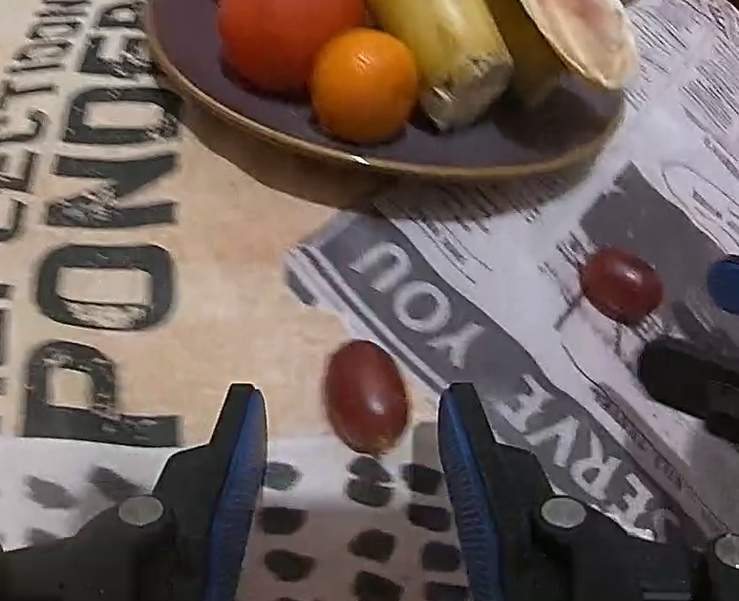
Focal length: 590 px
Q: Relative to the camera, is the dark plate at (x=201, y=67) farther off than the spot at pixel (x=16, y=562)? Reply YES or NO.
A: YES
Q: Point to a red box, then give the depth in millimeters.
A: Not visible
